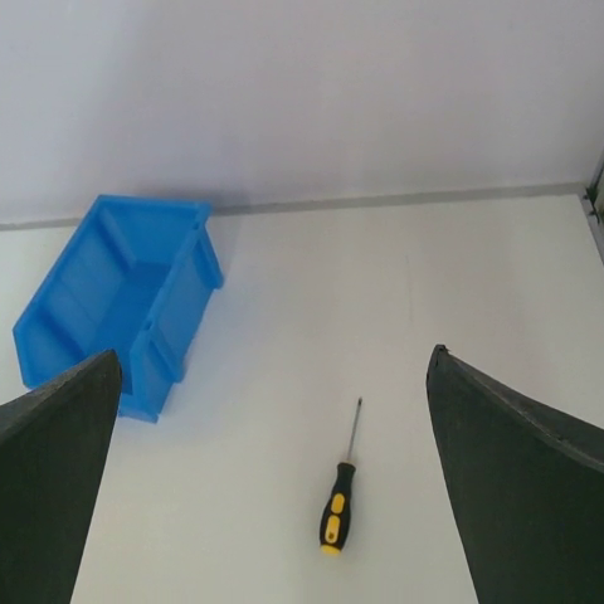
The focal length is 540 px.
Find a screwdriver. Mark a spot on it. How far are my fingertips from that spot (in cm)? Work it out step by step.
Where the fingertips would meet: pixel (271, 364), depth ≈ 14.9 cm
Screwdriver: pixel (340, 483), depth ≈ 50.4 cm
Forward = object depth - fingertip depth = 50.4 - 14.9 = 35.5 cm
Right of the fingertips ≈ 6.0 cm
Down from the fingertips ≈ 15.2 cm
Distance = sqrt(forward^2 + right^2 + down^2) = sqrt(35.5^2 + 6.0^2 + 15.2^2) = 39.1 cm
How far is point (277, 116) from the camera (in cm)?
65.9
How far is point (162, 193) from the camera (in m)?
0.769
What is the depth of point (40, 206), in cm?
80.6
